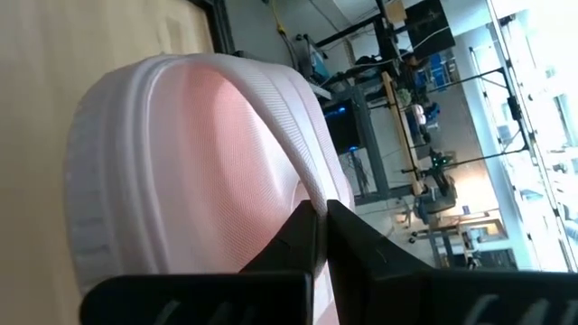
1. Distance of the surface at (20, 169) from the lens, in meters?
About 0.232 meters.
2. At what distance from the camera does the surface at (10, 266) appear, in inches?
Roughly 8.4 inches.
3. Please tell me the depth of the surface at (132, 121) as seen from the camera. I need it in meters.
The camera is 0.098 meters from the surface at (132, 121).
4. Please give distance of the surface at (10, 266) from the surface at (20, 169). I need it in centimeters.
approx 7.5 centimeters
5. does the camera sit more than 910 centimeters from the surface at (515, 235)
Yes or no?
no
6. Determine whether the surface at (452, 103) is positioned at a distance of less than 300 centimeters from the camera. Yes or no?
no
